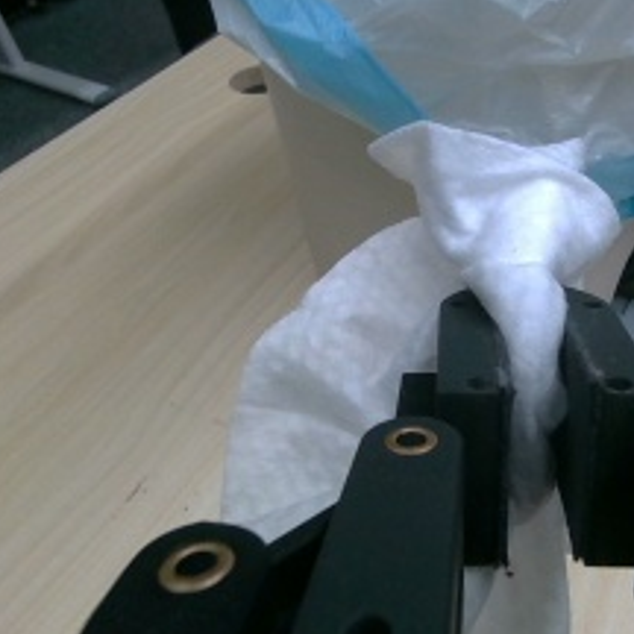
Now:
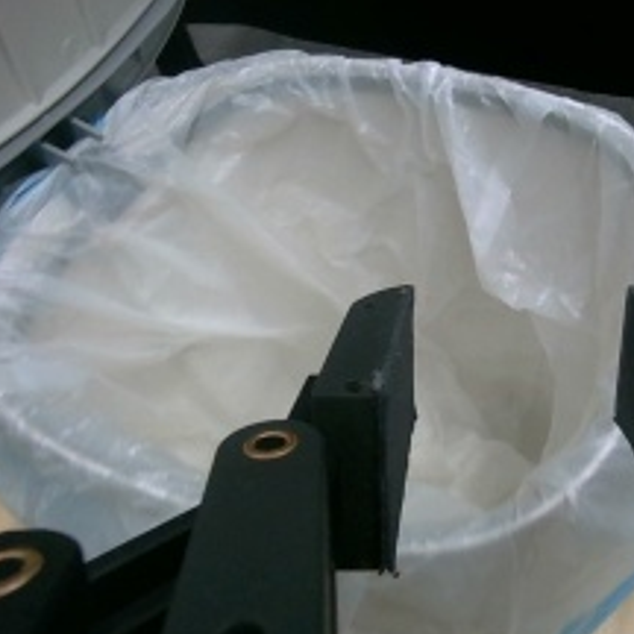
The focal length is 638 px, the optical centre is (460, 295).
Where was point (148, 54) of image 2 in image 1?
out of view
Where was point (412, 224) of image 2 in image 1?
out of view
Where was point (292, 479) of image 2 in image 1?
on the gripper
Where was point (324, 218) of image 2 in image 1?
out of view
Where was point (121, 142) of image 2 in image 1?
out of view
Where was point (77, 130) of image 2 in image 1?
out of view
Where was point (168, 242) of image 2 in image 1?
out of view
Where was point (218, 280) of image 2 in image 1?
out of view
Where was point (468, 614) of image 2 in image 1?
out of view
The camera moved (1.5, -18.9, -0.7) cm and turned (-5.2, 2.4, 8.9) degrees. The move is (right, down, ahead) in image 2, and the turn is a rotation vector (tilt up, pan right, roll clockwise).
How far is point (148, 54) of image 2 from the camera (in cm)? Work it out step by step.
Same point in image 1: out of view, so can't triangulate
Depth by eye ≈ 24.5 cm
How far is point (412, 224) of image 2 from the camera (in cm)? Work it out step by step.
Same point in image 1: out of view, so can't triangulate
Depth by eye ≈ 31.1 cm
